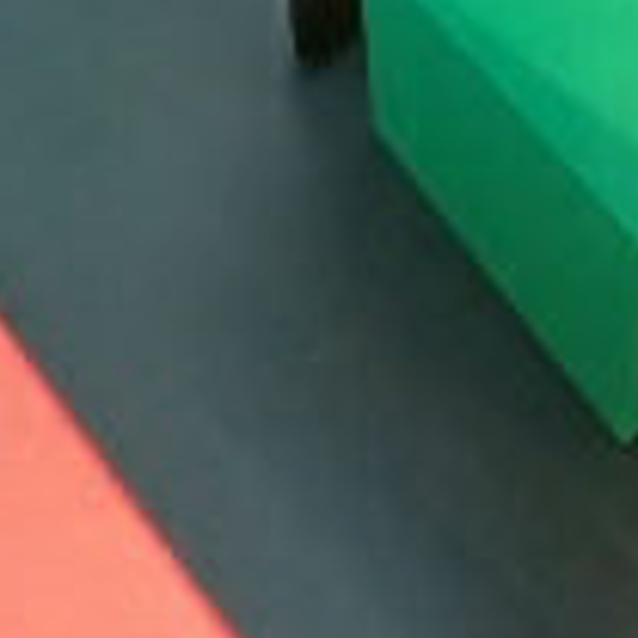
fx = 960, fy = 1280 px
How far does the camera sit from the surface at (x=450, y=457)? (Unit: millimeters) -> 130 mm
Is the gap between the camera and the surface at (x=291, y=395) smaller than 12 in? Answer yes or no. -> Yes
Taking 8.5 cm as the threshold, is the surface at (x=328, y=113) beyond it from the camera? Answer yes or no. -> Yes
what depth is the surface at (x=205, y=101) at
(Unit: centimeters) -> 17.1 cm
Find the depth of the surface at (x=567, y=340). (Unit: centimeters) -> 13.0 cm
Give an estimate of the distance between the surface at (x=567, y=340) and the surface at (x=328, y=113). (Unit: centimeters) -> 5.6 cm
